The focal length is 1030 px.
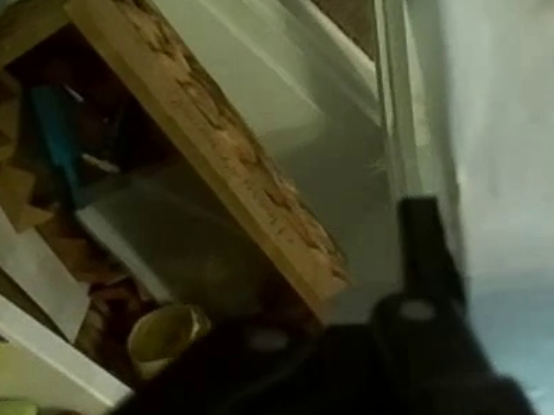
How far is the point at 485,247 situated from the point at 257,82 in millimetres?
877

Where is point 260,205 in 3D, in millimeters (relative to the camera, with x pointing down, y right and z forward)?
(-2, -10, 640)

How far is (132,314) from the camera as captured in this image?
76.5 cm

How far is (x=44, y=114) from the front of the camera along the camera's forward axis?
0.687m

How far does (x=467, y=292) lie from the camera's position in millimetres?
136

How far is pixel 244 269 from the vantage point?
28.95 inches

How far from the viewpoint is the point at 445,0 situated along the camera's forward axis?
0.384ft

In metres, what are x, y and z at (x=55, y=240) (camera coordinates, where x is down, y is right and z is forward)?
(0.022, -0.155, 0.740)

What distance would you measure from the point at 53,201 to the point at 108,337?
111 millimetres

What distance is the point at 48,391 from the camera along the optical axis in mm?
490

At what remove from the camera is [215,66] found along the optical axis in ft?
3.252

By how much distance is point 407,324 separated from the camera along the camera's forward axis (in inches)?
4.89

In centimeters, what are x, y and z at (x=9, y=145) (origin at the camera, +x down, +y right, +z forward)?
(-4.2, -17.7, 69.7)

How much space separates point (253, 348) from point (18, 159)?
61.2cm

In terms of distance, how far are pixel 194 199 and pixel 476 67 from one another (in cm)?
60.4

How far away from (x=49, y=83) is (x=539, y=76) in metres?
0.589

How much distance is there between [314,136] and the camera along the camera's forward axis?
1.024 meters
